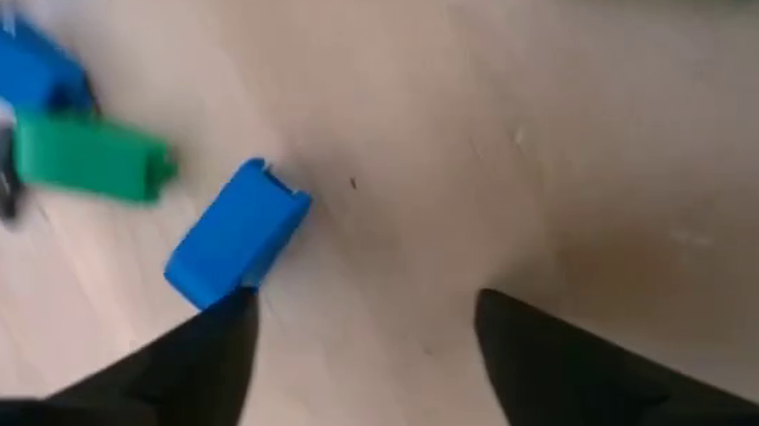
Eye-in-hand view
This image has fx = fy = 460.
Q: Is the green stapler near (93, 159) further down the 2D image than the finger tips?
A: nope
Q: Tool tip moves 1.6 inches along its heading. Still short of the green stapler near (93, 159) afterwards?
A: nope
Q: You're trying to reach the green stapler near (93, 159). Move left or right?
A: left
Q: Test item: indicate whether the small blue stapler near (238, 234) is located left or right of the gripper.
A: left
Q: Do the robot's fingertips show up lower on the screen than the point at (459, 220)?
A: yep
